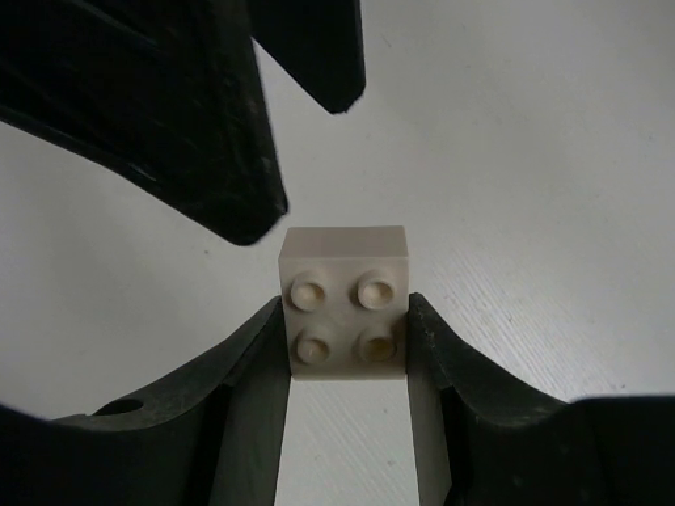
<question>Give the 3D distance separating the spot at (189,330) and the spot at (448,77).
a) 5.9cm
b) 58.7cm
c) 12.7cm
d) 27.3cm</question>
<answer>d</answer>
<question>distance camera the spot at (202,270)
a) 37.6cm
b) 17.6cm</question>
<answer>a</answer>
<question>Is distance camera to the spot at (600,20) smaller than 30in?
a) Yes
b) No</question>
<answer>a</answer>
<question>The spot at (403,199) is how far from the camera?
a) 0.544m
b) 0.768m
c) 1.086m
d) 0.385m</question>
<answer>d</answer>
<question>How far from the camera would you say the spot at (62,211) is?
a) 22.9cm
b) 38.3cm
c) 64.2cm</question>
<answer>b</answer>
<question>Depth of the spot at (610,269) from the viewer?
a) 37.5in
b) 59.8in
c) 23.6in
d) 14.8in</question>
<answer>d</answer>
